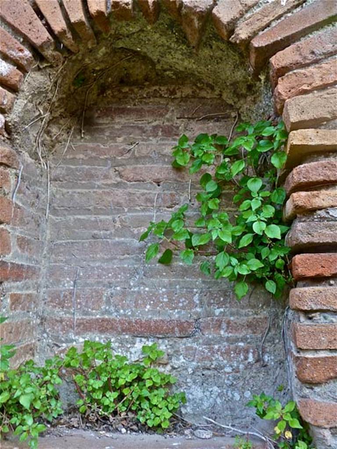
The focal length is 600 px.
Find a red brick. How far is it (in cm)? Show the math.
Position in the image: (122, 326)
Edge pixels: (46, 325), (193, 328)
Apparent size = sqrt((193 - 46)^2 + (328 - 325)^2) = 147 px
Actual size ≈ 28.9 cm
Distance = focal length * actual size / apparent size = 600 * 28.9 / 147 = 118.0 cm
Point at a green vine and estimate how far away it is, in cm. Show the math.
Position in the image: (251, 219)
Edge pixels: (238, 298), (241, 123)
Apparent size = sqrt((241 - 238)^2 + (298 - 123)^2) = 175 px
Actual size ≈ 33.1 cm
Distance = focal length * actual size / apparent size = 600 * 33.1 / 175 = 113.5 cm
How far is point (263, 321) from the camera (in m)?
1.155
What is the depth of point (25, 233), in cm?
117.1
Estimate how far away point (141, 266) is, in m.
1.204
